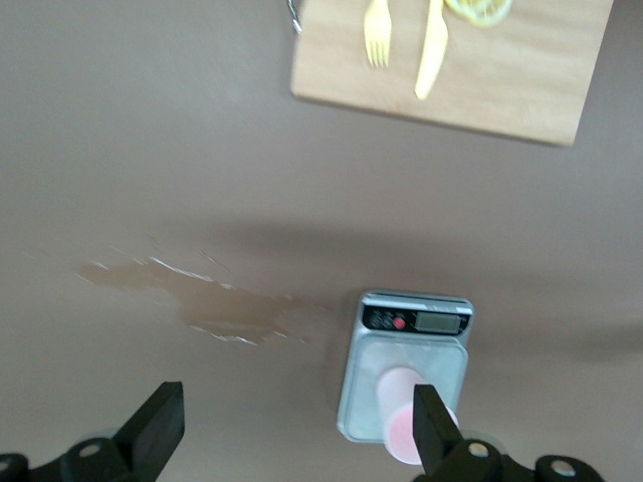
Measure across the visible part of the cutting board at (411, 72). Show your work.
Real size ≈ 33.3 cm
Opposite edges: (291, 72), (592, 72)
Size in pixels = 592 − 291 = 301 px
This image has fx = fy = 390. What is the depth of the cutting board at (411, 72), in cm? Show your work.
Distance from the camera = focal length × real size / size in pixels = 390 × 33.3 / 301 = 43.1 cm
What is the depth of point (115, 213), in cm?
41.9
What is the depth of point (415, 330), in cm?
47.7
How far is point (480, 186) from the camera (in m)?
0.46
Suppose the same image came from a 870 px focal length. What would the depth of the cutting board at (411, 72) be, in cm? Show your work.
Distance from the camera = focal length × real size / size in pixels = 870 × 33.3 / 301 = 96.2 cm
